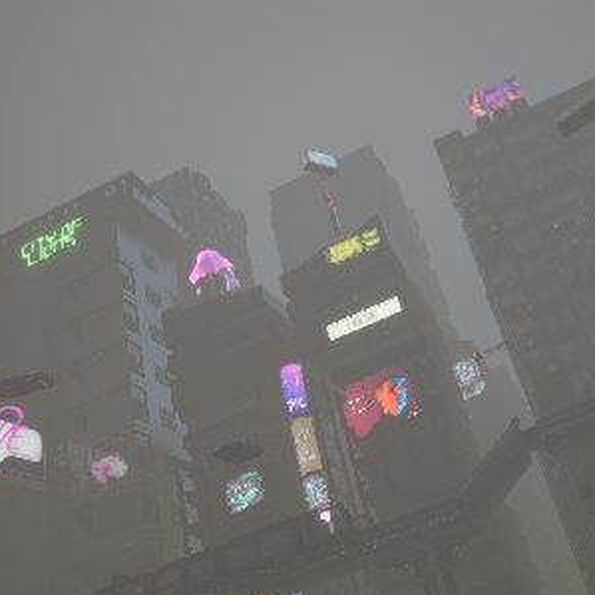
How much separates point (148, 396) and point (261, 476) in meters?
26.2

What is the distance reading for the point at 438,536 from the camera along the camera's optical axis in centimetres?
4194

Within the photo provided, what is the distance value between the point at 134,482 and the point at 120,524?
4.53 meters

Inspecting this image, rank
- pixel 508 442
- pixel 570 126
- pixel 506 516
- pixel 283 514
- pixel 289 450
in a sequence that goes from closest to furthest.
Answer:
pixel 508 442 → pixel 570 126 → pixel 506 516 → pixel 283 514 → pixel 289 450

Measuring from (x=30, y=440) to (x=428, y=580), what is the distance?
174 feet

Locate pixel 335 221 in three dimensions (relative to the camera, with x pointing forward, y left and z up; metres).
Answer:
(69.38, -4.49, 7.76)

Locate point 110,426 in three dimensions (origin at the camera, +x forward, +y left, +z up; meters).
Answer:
(76.83, 20.49, -15.13)

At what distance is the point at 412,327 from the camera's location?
59868mm

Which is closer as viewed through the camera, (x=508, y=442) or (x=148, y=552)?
(x=508, y=442)

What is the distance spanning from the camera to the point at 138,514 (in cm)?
6970

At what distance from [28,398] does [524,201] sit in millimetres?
62519

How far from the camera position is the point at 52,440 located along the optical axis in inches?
3112

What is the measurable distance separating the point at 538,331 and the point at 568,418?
14.3 metres

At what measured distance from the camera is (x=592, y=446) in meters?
45.3

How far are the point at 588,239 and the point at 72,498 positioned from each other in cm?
6051

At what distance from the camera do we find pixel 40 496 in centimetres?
7612

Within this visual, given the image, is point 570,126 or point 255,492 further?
point 255,492

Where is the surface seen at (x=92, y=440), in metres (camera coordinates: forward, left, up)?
(76.33, 22.29, -16.57)

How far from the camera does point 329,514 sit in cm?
4713

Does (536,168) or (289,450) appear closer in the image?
(536,168)

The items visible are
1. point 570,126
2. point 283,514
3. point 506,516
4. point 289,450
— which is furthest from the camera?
point 289,450

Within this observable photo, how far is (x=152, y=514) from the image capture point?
70764 mm

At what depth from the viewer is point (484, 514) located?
1650 inches
